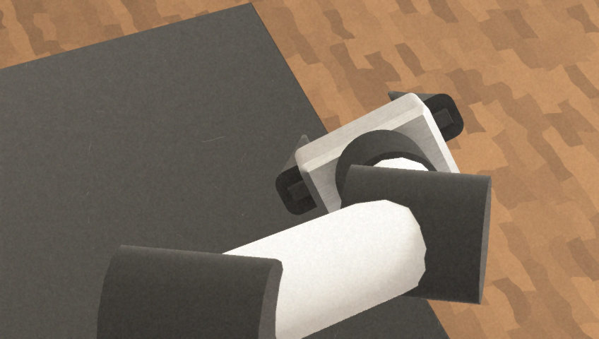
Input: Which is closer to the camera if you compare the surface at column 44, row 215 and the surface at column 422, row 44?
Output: the surface at column 44, row 215
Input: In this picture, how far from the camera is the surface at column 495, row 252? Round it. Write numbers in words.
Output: two hundred thirty-eight centimetres
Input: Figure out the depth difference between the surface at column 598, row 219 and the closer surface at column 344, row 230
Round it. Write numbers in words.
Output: one hundred sixty-nine centimetres
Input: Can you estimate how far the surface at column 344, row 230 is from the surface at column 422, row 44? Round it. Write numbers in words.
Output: two hundred two centimetres
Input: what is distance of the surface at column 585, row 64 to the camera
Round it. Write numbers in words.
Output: two hundred sixty-seven centimetres
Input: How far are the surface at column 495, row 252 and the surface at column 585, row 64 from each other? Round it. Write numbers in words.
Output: forty-four centimetres
